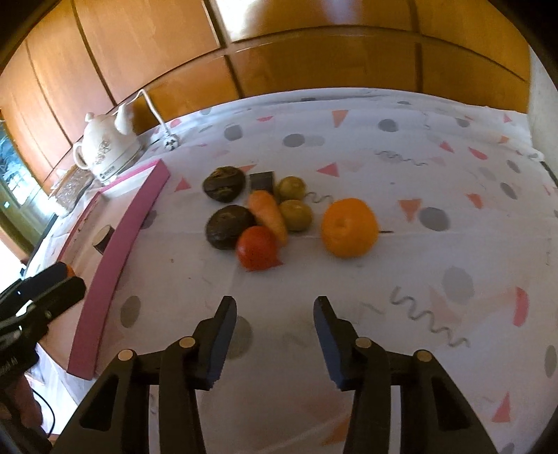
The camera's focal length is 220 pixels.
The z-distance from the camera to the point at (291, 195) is 18 centimetres.
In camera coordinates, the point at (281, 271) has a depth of 15 centimetres.
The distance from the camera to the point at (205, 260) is 17 centimetres.
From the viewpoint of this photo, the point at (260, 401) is 10 centimetres away.
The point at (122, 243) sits 19 centimetres from the camera.
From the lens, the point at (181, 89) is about 37 centimetres away.
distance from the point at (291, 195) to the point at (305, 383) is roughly 15 centimetres
